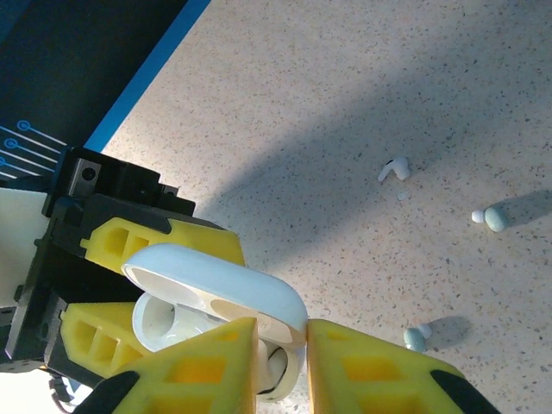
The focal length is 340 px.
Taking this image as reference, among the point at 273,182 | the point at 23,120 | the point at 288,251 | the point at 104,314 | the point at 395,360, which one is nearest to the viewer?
the point at 395,360

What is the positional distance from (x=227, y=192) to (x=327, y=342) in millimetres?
361

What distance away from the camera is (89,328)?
12.7 centimetres

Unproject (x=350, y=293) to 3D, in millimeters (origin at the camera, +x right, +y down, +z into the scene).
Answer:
(70, 79, 320)

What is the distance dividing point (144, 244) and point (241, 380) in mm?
78

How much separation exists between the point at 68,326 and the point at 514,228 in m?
0.315

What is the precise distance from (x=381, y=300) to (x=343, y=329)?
9.60 inches

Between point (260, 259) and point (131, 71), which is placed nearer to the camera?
point (260, 259)

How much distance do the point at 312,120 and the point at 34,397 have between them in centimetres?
54.5

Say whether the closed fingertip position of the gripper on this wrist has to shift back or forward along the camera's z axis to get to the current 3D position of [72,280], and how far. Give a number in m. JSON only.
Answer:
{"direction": "forward", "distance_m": 0.052}

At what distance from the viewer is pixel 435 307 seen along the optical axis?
0.286m

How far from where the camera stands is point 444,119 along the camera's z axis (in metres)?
0.328

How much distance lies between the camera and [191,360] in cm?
7.0

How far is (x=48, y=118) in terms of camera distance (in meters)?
0.565

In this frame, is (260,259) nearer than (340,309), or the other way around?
(340,309)

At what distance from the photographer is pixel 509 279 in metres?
0.268

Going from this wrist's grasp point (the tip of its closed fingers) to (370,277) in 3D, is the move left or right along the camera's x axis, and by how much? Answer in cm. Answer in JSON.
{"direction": "right", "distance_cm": 8.6}

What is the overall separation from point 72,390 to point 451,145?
0.547 metres

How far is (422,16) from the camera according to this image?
372 mm

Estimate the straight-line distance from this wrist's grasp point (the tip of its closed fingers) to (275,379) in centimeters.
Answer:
2.0

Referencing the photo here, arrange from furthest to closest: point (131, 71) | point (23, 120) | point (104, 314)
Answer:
point (131, 71)
point (23, 120)
point (104, 314)

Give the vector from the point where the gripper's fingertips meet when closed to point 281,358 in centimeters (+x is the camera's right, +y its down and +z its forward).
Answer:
(0.0, 1.0, 0.9)

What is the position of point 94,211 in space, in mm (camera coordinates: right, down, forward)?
(-71, 0, 130)

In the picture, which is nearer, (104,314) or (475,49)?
(104,314)

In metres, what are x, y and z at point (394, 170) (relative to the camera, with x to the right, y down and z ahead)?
(0.114, -0.039, 0.328)

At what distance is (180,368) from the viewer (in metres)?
0.070

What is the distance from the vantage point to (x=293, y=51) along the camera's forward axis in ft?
1.455
